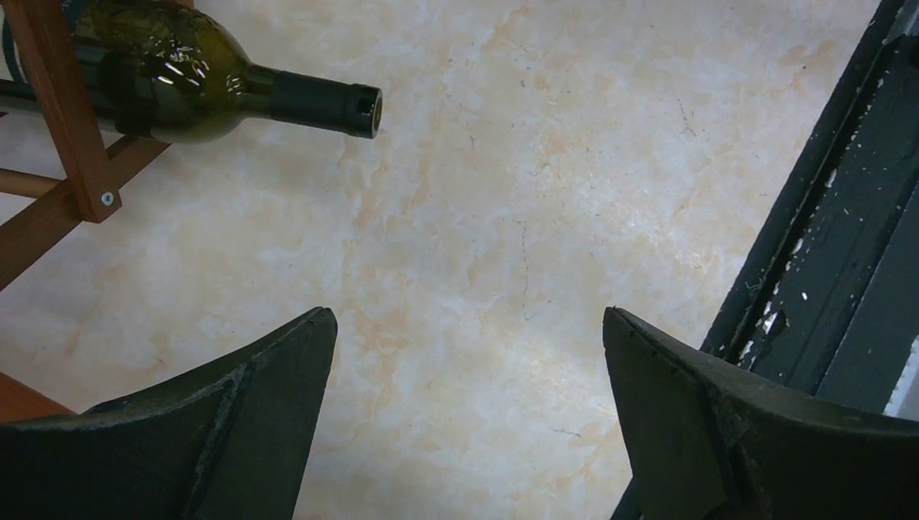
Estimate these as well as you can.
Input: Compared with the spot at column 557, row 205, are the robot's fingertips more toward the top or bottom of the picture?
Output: Bottom
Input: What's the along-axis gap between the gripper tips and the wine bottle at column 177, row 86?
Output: 144 mm
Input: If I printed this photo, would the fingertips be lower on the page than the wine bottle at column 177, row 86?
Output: Yes
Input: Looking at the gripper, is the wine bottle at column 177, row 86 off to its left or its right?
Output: Left
